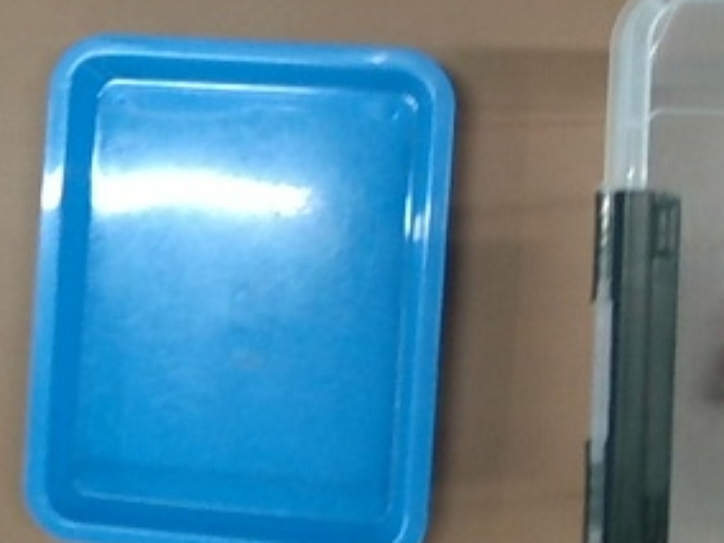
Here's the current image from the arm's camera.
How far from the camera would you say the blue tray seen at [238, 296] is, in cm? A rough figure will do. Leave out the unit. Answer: 67
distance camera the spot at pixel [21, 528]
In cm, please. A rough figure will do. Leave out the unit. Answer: 68
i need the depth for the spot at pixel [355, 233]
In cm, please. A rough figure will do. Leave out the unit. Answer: 66
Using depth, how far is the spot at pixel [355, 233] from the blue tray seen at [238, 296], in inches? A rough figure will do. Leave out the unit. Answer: 4
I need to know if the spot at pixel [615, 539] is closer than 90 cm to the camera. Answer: yep
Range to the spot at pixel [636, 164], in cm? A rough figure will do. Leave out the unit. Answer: 48
